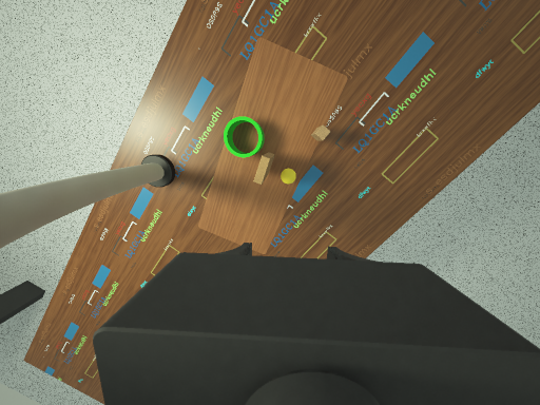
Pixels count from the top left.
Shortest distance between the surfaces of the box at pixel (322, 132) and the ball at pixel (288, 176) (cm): 9.2
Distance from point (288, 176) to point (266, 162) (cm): 11.9
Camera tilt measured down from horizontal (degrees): 72
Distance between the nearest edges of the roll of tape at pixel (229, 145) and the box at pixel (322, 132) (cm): 11.7
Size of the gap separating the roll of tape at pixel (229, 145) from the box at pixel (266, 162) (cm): 2.1
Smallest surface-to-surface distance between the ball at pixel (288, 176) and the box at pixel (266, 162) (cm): 3.2
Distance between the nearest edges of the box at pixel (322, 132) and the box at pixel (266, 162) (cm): 10.1
